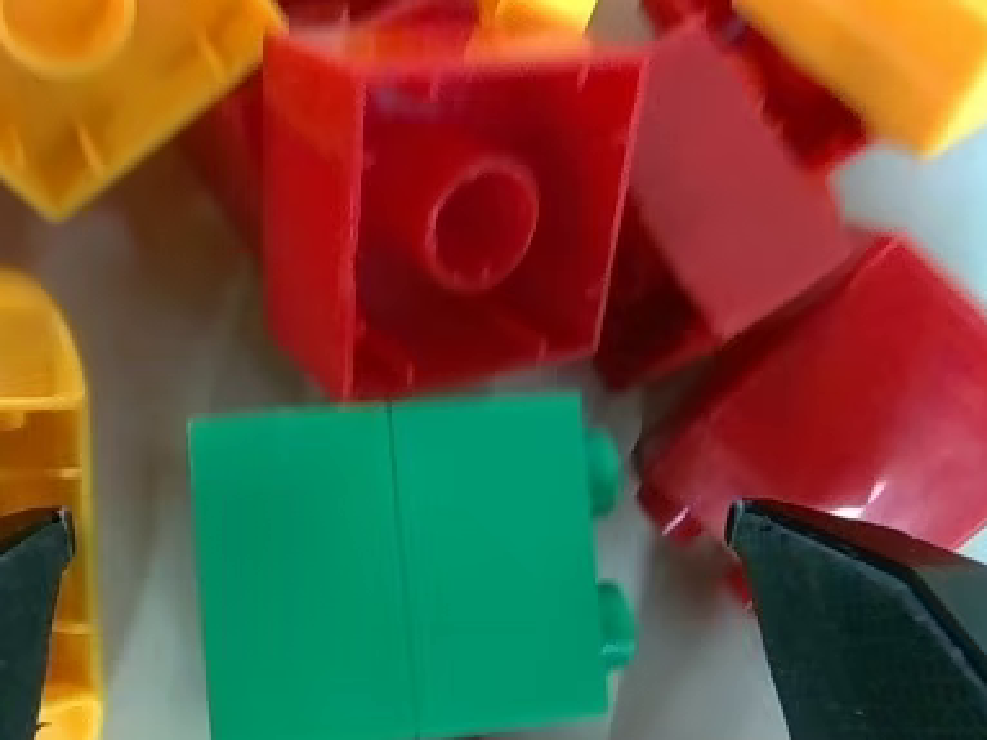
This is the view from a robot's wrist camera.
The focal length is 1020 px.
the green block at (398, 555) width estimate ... 4.0 cm
